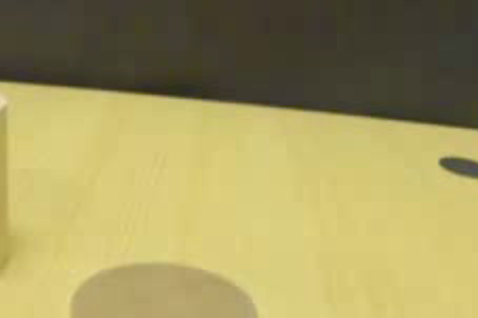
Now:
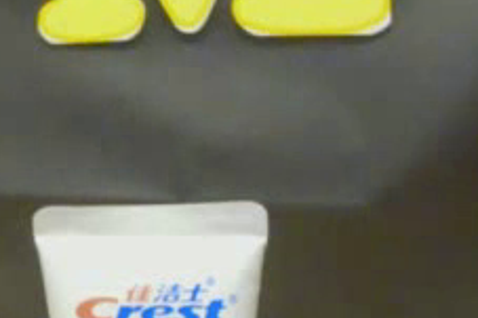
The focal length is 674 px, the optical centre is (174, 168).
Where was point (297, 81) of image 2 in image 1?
out of view
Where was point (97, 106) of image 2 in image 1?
out of view
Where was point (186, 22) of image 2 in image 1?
out of view
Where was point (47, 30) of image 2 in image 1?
out of view
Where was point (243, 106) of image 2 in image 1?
out of view
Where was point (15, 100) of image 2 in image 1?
out of view
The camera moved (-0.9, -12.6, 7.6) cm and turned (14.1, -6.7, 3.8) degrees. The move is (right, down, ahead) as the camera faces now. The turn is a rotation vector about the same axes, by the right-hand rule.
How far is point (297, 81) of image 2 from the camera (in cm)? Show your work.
Same point in image 1: out of view, so can't triangulate
Depth by eye ≈ 61.7 cm
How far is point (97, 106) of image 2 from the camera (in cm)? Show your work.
Same point in image 1: out of view, so can't triangulate
Depth by eye ≈ 65.2 cm
